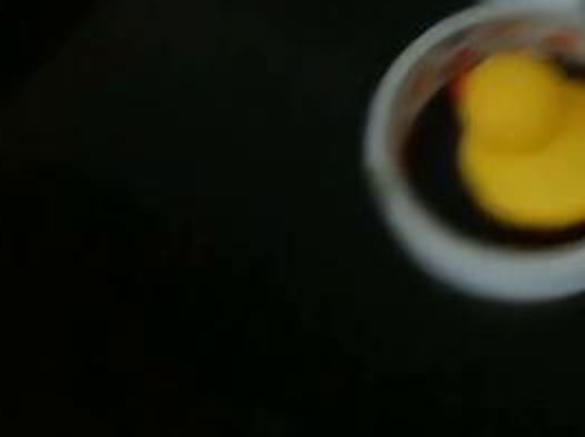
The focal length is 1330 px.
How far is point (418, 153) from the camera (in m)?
0.411
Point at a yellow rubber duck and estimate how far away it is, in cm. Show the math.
Pixel: (546, 155)
Edge pixels: (546, 61), (551, 229)
Size in pixels = sqrt((551 - 546)^2 + (229 - 61)^2) = 168 px
True size: about 4.8 cm
Distance from the camera = focal length * true size / size in pixels = 1330 * 4.8 / 168 = 38.0 cm
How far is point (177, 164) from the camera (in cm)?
41.7
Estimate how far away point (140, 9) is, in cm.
44.3
